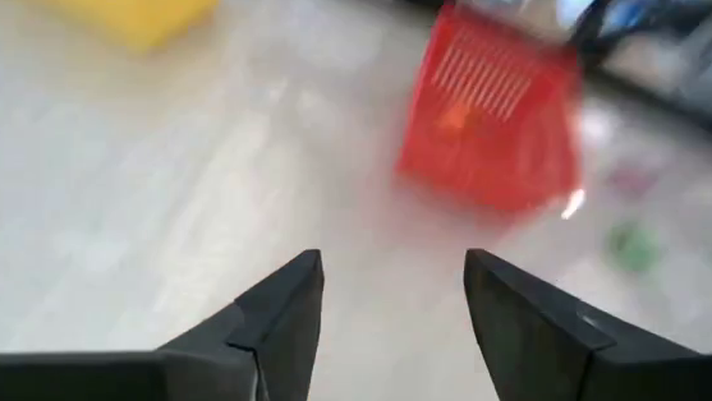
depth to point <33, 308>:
7.5 inches
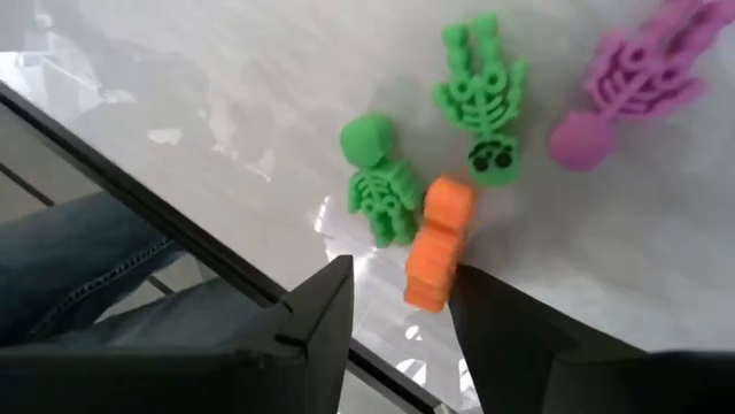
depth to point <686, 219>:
3.2 inches
